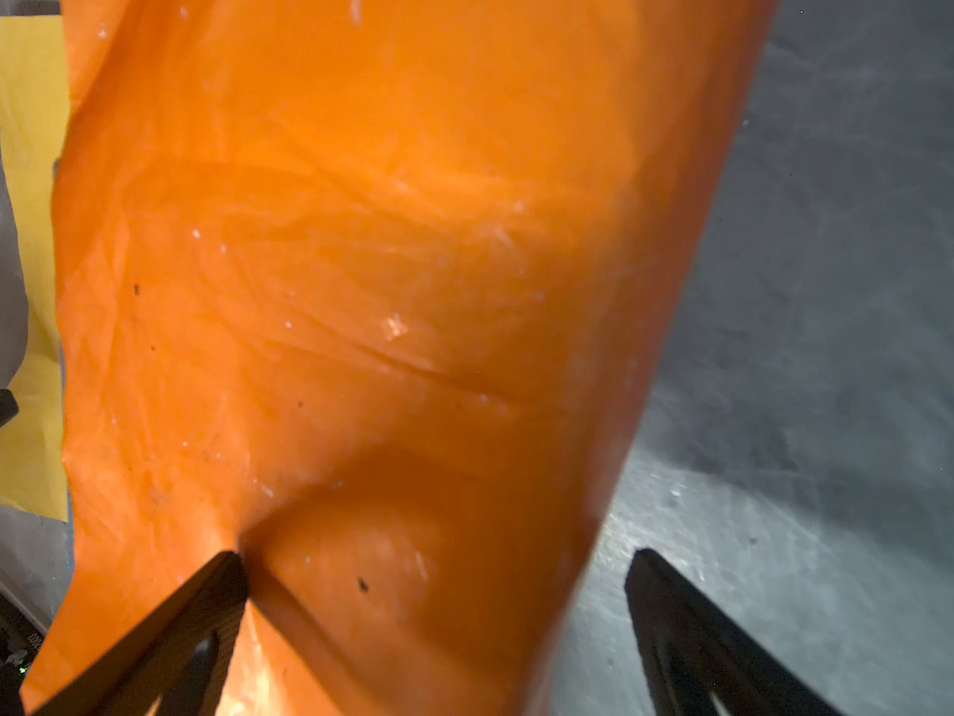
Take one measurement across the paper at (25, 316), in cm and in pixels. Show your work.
Actual size ~ 29.0 cm
Opposite edges: (21, 17), (29, 511)
Size in pixels = sqrt((29 - 21)**2 + (511 - 17)**2) = 494 px
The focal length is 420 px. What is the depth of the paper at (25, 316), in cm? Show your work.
Distance = focal length * actual size / size in pixels = 420 * 29.0 / 494 = 24.7 cm
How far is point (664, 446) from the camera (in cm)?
11.8
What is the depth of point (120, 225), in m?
0.09
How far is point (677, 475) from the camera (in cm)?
11.8
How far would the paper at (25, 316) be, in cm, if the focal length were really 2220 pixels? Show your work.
Distance = focal length * actual size / size in pixels = 2220 * 29.0 / 494 = 130.3 cm
